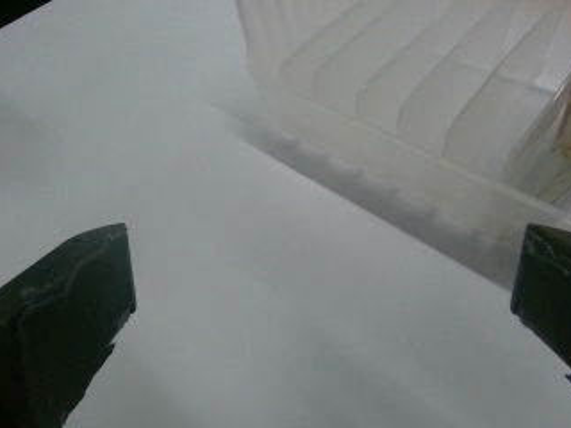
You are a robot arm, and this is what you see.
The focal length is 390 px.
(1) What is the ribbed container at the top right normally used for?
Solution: holding or storing items
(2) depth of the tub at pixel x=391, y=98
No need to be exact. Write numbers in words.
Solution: twenty-one centimetres
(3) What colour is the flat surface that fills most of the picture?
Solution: white or pale grey
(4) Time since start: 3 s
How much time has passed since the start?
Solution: 3 s
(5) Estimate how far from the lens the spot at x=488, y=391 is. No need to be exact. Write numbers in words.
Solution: seventeen centimetres
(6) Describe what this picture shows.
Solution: A translucent, ribbed plastic container sits on a pale surface at the top right, with dark gripper fingers at the left and right edges.
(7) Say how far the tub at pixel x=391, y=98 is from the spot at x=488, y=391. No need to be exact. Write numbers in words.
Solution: fifteen centimetres
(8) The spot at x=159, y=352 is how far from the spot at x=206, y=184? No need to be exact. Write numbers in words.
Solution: eleven centimetres
